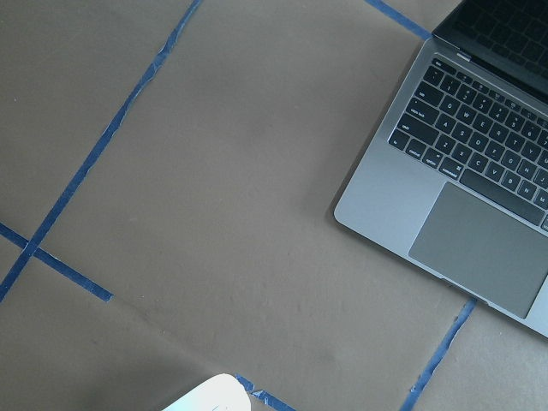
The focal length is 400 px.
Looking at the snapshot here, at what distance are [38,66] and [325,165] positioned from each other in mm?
302

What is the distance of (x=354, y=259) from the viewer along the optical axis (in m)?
0.399

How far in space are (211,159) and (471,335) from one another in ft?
1.034

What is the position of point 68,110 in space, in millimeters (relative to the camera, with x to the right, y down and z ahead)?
(-203, -97, 394)

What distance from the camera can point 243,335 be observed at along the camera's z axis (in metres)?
0.393

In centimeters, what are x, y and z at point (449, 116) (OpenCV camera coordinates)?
(17.7, -9.2, 40.2)

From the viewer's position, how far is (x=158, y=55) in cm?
39.9

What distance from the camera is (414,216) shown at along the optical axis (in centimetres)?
39.9

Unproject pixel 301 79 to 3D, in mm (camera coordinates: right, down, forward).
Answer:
(28, -130, 404)

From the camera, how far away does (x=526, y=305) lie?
0.400m

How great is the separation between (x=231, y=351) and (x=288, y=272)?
0.312 feet

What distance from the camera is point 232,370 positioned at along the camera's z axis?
0.391 meters

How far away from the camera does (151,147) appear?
1.298ft

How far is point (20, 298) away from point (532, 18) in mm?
584

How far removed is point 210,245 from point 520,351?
0.332 meters

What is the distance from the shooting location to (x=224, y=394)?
377 mm

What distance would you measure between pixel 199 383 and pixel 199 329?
52mm

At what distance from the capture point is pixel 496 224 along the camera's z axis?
401 mm
